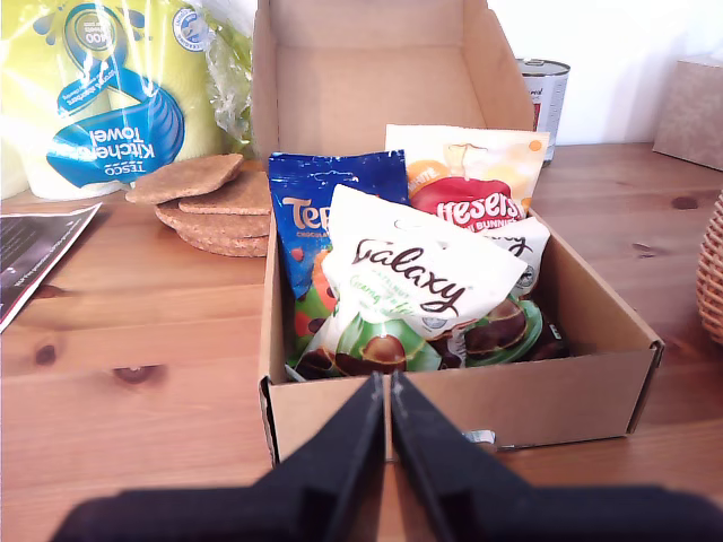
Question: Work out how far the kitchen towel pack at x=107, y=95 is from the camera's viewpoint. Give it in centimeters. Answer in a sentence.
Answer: The depth of the kitchen towel pack at x=107, y=95 is 51.1 cm.

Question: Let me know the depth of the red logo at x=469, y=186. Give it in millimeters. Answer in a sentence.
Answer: The red logo at x=469, y=186 has a depth from the camera of 390 mm.

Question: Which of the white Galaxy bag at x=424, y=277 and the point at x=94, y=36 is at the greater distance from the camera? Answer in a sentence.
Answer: Measured from the camera, the farther of the white Galaxy bag at x=424, y=277 and the point at x=94, y=36 is the point at x=94, y=36.

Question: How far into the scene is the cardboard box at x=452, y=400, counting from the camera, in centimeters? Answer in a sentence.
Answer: The depth of the cardboard box at x=452, y=400 is 24.8 cm.

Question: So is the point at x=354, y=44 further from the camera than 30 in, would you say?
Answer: no

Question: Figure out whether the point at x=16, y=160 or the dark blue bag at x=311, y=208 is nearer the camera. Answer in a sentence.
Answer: Between the dark blue bag at x=311, y=208 and the point at x=16, y=160, the one that comes first in depth is the dark blue bag at x=311, y=208.

